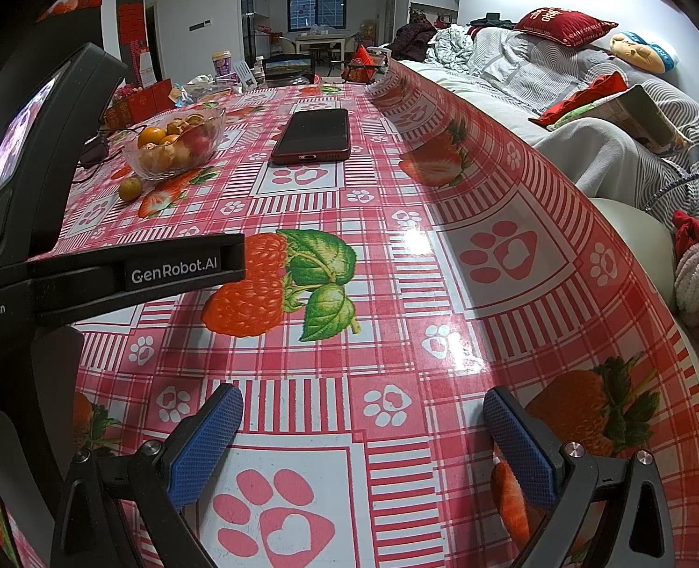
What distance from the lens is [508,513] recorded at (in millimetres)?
71

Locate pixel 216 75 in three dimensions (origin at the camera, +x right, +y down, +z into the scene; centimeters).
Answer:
(-54.7, -85.5, 85.6)

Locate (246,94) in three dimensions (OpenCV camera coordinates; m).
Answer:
(-0.220, -0.405, 0.487)

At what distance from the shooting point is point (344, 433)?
0.101m

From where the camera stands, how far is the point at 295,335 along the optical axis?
0.428ft

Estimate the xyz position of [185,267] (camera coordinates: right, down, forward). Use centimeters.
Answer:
(-5.9, -0.7, 9.2)

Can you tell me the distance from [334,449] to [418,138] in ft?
0.926

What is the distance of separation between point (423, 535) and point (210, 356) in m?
0.120

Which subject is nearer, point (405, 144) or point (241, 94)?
point (405, 144)

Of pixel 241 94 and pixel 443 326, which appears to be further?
pixel 241 94

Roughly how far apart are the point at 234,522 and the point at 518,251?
184 millimetres

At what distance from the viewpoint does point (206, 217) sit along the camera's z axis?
0.197 metres

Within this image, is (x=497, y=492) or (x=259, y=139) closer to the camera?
(x=497, y=492)

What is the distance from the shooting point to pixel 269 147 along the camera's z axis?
0.277 metres

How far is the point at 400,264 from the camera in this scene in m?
0.158

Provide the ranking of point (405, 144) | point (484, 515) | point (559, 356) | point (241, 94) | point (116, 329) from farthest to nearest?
point (241, 94) > point (405, 144) > point (116, 329) > point (559, 356) > point (484, 515)

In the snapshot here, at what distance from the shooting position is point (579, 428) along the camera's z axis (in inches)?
2.93

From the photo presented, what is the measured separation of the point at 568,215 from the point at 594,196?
494mm

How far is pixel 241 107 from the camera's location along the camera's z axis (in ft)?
1.376

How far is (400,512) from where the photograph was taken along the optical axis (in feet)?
0.259

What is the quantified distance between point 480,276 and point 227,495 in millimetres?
160

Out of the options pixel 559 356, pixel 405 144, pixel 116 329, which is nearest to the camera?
pixel 559 356
